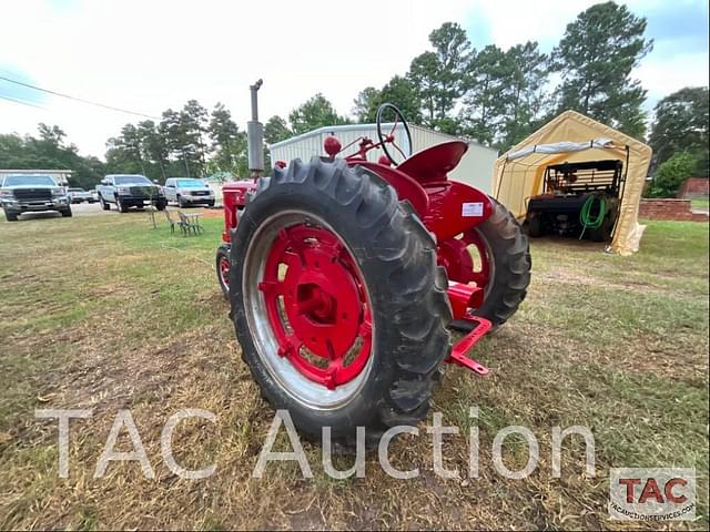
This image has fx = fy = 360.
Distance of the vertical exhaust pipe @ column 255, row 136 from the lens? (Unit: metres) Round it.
Depth: 3.11 metres.
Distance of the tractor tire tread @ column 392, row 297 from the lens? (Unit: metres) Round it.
Depth: 1.56 metres.
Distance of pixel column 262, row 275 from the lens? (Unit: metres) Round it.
Depth: 2.05 metres.
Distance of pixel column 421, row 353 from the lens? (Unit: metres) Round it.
Depth: 1.59 metres.
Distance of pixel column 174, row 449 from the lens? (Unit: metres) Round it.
Depth: 1.83 metres.
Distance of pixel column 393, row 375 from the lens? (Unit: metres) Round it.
Depth: 1.59 metres.
